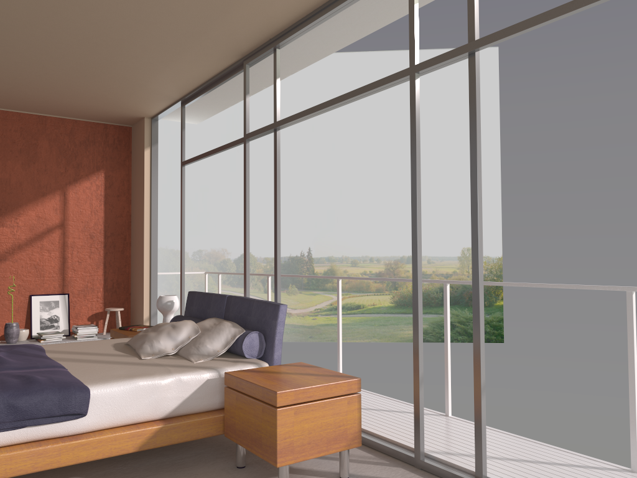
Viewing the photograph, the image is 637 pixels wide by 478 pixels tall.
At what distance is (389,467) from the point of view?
331 centimetres

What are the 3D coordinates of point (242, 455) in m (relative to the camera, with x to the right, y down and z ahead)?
(-0.45, 1.30, 3.30)

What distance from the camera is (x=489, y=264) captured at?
23.5 m

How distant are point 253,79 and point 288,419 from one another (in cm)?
402

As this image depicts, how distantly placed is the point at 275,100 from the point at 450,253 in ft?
65.1

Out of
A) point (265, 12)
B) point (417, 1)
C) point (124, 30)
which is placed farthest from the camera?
point (124, 30)

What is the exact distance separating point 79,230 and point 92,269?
545 millimetres

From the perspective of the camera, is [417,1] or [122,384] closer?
[122,384]

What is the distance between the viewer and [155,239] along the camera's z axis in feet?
24.1

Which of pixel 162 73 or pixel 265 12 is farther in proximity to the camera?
pixel 162 73

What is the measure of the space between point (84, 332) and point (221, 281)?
17.6 metres

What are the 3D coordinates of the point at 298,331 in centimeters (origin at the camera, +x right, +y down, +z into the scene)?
(-88, 402, 2402)

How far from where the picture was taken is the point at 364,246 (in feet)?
78.5

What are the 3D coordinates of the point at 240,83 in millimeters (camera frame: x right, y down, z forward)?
(-846, -1688, 5975)

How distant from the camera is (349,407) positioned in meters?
3.11

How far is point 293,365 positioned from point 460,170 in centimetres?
2143

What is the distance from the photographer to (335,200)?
24117 millimetres

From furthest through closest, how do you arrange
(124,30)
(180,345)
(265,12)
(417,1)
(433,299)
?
(433,299) > (124,30) > (265,12) > (180,345) > (417,1)

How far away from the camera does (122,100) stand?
659 cm

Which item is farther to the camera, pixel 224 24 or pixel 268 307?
pixel 224 24

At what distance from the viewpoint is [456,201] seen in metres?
23.7

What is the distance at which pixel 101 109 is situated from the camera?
6.96 meters

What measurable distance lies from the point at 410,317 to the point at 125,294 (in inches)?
688
